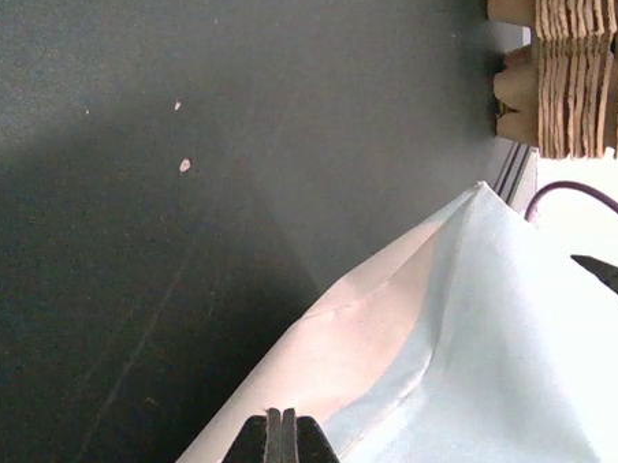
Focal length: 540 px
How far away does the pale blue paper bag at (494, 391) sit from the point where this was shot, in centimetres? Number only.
16.0
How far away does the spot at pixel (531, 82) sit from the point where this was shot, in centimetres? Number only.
45.6
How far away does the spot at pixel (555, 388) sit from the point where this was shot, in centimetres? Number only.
15.2
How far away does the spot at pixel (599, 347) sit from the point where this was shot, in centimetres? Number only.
16.0
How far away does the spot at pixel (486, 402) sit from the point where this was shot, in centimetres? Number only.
16.0
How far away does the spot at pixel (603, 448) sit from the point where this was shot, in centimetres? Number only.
14.4
